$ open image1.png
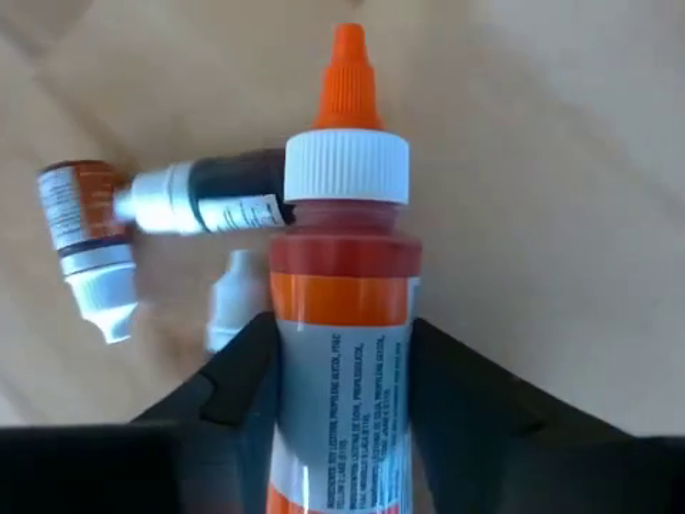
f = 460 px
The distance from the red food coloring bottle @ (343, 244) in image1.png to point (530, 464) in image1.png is 0.046m.
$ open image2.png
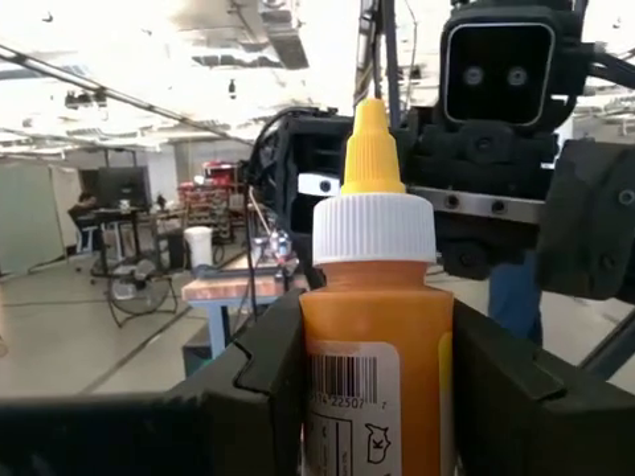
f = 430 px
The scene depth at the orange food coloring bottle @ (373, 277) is 0.087m.
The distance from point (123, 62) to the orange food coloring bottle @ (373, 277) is 5.545m.
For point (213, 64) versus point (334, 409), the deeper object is point (213, 64).
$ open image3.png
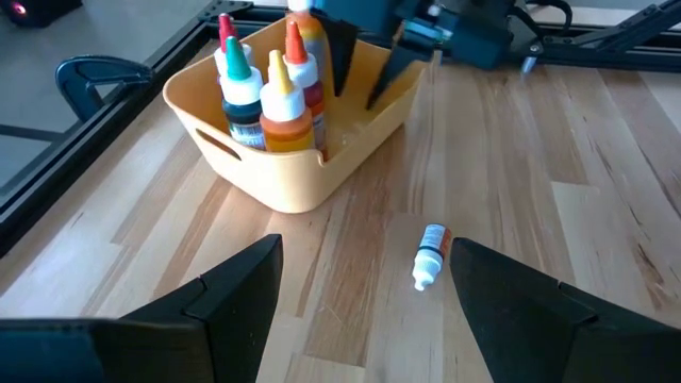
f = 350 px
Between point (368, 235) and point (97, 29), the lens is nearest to point (368, 235).
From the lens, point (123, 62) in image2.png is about 4.828m away.
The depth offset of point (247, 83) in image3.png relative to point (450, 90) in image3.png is -0.155m.
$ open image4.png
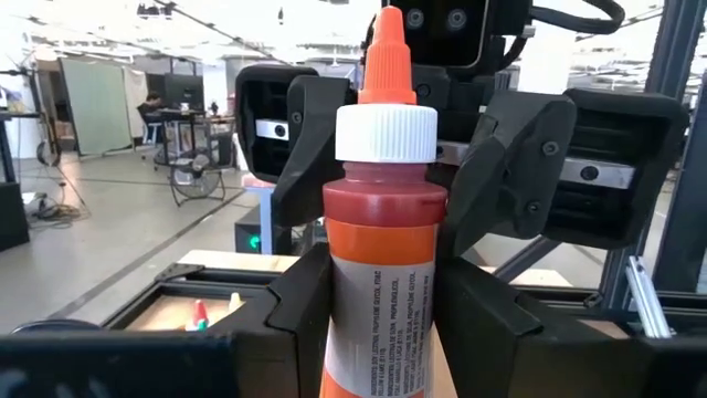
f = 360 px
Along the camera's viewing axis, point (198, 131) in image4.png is 5.198m out.
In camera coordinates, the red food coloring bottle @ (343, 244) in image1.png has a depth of 0.086m.
